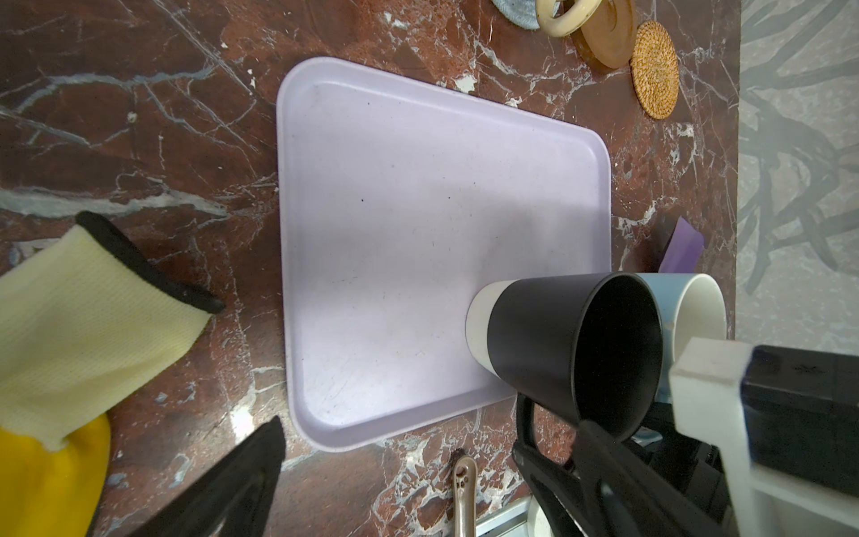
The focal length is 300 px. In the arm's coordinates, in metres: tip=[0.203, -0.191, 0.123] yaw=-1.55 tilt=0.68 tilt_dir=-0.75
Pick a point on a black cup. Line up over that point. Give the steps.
Black cup: pixel (568, 334)
Spot straight below the gripper: (338, 354)
Gap right in the picture ≈ 0.091 m
Gap up in the picture ≈ 0.018 m
Picture right, in the arm's axes = (cos(yaw), sin(yaw)) = (cos(-1.55), sin(-1.55)) = (0.021, -1.000)
Picture up, in the arm's axes = (-sin(yaw), cos(yaw)) = (1.000, 0.021)
Move = gap right × picture right + gap up × picture up = 0.091 × (0.021, -1.000) + 0.018 × (1.000, 0.021) = (0.020, -0.091) m
Target = tip + move = (0.203, -0.191) + (0.020, -0.091) = (0.223, -0.282) m
Length of the move = √(0.020² + (-0.091)²) = 0.093 m
Lined up before moving (within 0.02 m)? 0.093 ≥ 0.02, so no
